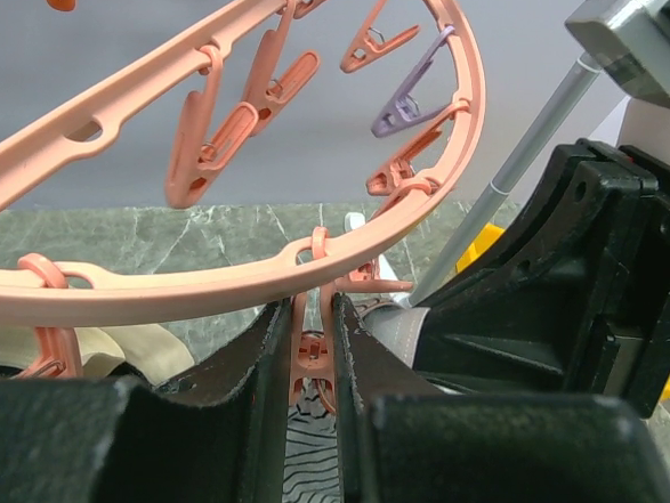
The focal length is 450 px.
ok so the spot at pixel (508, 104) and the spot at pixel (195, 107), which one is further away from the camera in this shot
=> The spot at pixel (508, 104)
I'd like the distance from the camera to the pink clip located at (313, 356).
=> 159 millimetres
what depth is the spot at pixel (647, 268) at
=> 145 millimetres
